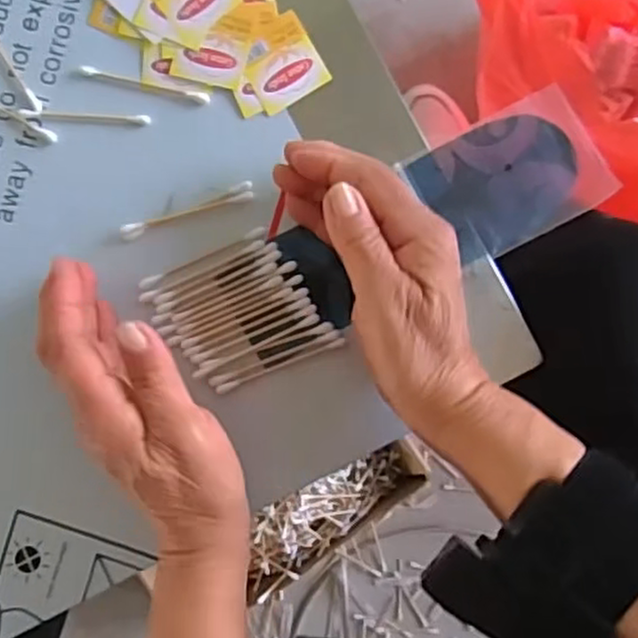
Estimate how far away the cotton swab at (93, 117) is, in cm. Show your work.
Edge pixels: (22, 114), (151, 122)
Physical span ≈ 7.0 cm
Span in pixels = √((151 - 22)² + (122 - 114)²) = 129 px
Focal length ≈ 700 px
Depth = focal length · physical span / span in pixels = 700 · 7.0 / 129 = 38.0 cm
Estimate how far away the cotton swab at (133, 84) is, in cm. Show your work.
Edge pixels: (76, 68), (211, 99)
Physical span ≈ 7.5 cm
Span in pixels = √((211 - 76)² + (99 - 68)²) = 139 px
Depth = focal length · physical span / span in pixels = 700 · 7.5 / 139 = 37.8 cm
